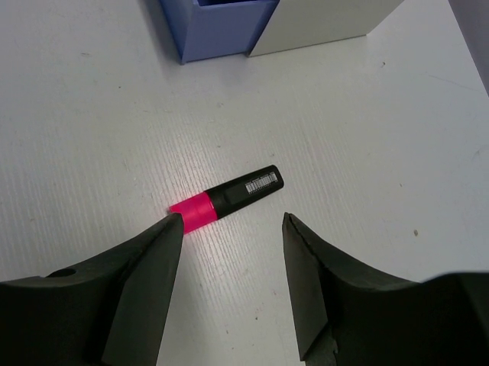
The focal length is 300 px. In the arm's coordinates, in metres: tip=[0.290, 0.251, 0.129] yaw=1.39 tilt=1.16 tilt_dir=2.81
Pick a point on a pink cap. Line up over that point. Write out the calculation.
Pink cap: at (195, 212)
Spot straight below the gripper: (193, 237)
Gap right in the image ≈ -0.002 m
Gap up in the image ≈ 0.019 m
Image right, in the arm's axes = (cos(yaw), sin(yaw)) = (cos(1.39), sin(1.39)) = (0.180, 0.984)
Image up, in the arm's axes = (-sin(yaw), cos(yaw)) = (-0.984, 0.180)
Move = gap right · image right + gap up · image up = -0.002 · (0.180, 0.984) + 0.019 · (-0.984, 0.180) = (-0.019, 0.001) m
Goal = tip + move = (0.290, 0.251) + (-0.019, 0.001) = (0.271, 0.252) m
Length of the move = √((-0.019)² + 0.001²) = 0.019 m
Already lined up (within 0.02 m)? 0.019 < 0.02, so yes
